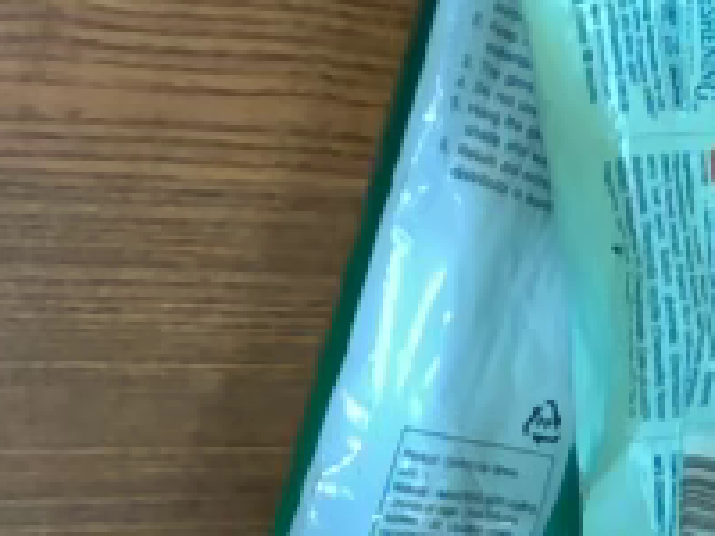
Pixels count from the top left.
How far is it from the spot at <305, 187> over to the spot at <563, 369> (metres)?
~0.055 metres
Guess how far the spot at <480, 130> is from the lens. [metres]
~0.194 metres
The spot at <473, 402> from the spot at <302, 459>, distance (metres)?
~0.031 metres
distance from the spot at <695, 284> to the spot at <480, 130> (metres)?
~0.045 metres
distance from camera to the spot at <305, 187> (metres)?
~0.208 metres
